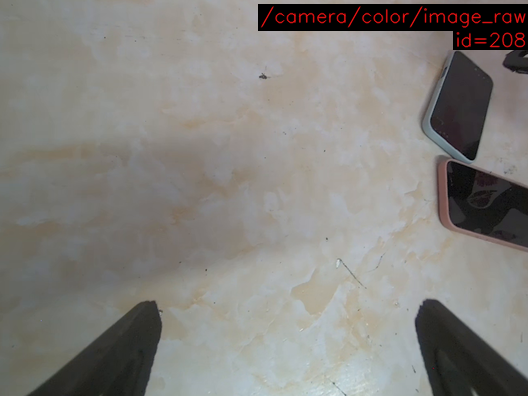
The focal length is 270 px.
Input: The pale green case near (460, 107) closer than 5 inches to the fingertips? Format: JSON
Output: {"estimate": false}
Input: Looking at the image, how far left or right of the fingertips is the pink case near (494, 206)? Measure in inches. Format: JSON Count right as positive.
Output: {"right_in": 9.2}
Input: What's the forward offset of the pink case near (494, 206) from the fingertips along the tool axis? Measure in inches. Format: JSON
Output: {"estimate_in": 7.4}
